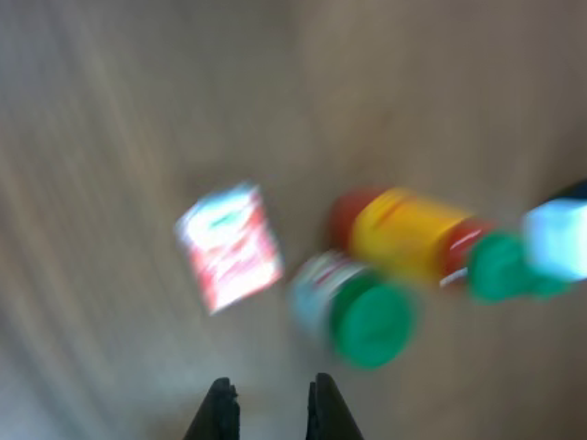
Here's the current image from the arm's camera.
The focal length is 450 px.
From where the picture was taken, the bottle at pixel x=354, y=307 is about 30.2 cm away.
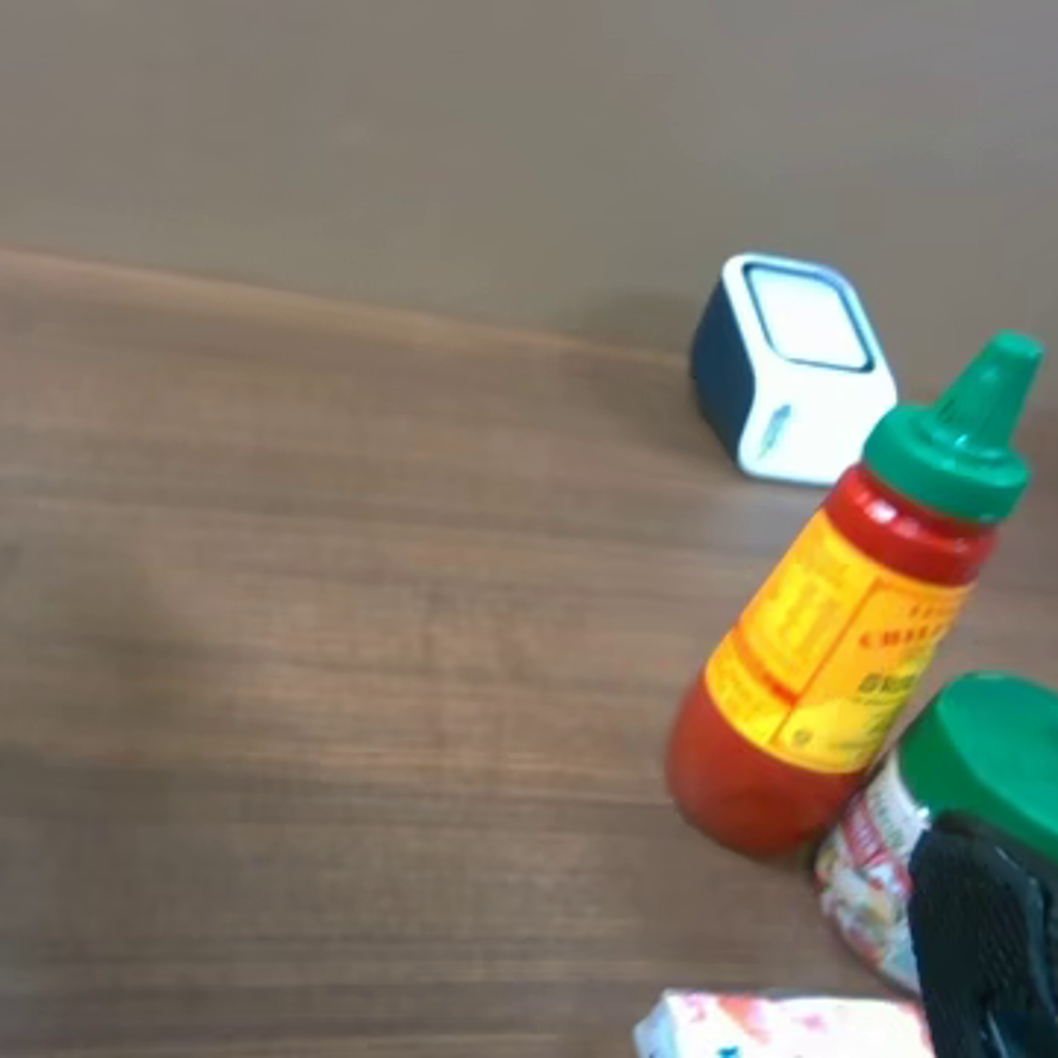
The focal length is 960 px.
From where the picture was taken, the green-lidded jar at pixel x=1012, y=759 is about 26.5 cm away.
